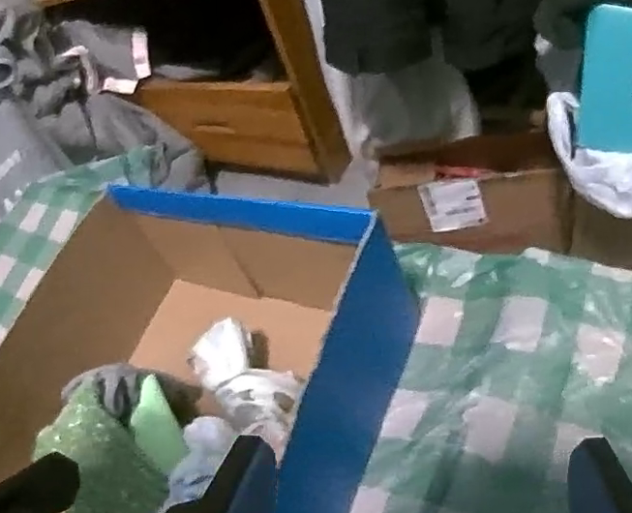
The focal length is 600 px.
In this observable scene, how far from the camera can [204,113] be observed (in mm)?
1012

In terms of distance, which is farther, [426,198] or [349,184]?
[349,184]

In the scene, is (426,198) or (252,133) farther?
(252,133)

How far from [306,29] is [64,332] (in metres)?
0.60

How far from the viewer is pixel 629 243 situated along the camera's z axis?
1.942 ft

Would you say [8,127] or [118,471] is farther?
[8,127]

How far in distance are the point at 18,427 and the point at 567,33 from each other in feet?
1.74

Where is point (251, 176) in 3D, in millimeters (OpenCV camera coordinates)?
(-124, -150, 1116)

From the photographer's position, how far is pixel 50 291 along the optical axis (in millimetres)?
388

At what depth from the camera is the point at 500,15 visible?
54.1 centimetres

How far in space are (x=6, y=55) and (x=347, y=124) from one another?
1.528 feet

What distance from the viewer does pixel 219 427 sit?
12.61 inches

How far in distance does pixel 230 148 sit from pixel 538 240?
56.1 cm

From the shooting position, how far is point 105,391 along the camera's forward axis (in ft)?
1.16

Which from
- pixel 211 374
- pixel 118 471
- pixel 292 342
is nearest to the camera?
pixel 118 471

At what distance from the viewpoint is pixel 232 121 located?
0.99m

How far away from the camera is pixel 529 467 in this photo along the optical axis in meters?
0.30

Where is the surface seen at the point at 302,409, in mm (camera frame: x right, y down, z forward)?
(-7, 66, 255)

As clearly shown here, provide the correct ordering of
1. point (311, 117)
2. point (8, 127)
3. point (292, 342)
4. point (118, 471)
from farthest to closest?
point (311, 117)
point (8, 127)
point (292, 342)
point (118, 471)

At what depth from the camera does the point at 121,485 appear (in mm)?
319

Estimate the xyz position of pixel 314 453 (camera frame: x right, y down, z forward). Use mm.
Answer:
(-3, 92, 271)

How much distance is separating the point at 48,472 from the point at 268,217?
22.5 centimetres

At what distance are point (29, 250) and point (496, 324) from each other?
0.49m
